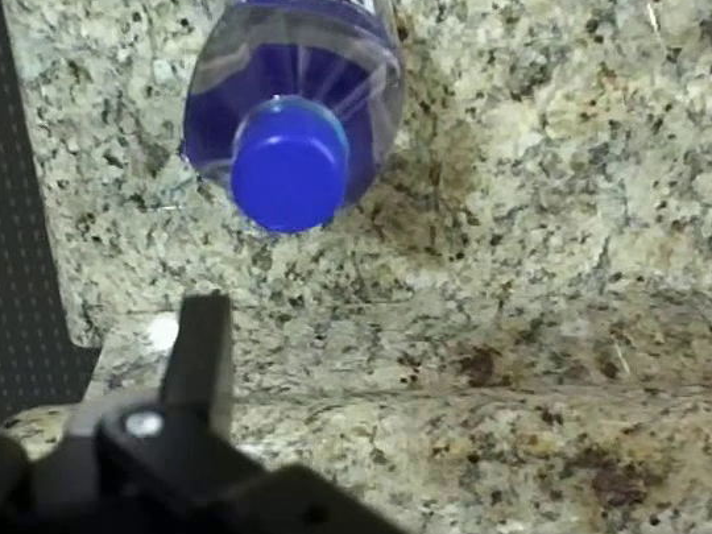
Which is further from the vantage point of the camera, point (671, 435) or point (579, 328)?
point (579, 328)

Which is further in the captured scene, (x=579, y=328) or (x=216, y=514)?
(x=579, y=328)

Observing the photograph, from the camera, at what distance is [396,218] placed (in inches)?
17.71

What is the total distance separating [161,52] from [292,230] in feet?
0.63

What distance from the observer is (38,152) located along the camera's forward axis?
1.420 ft

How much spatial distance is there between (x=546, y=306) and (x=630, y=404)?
0.09 meters

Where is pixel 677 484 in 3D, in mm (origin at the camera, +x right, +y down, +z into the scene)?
(122, 83, 378)

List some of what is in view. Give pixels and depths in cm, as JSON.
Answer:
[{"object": "blue-capped bottle", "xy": [299, 67], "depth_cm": 25.9}]

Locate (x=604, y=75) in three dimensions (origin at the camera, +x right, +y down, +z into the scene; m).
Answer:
(0.107, -0.083, 0.420)

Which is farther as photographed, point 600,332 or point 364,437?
point 600,332

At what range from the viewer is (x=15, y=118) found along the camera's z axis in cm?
130.6

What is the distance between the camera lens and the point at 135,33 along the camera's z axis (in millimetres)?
406

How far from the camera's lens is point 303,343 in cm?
44.2

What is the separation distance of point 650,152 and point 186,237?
21.6 centimetres

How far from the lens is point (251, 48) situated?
10.44 inches

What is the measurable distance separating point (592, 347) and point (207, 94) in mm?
233

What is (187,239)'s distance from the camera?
0.45m

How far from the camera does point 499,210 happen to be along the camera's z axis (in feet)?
1.48
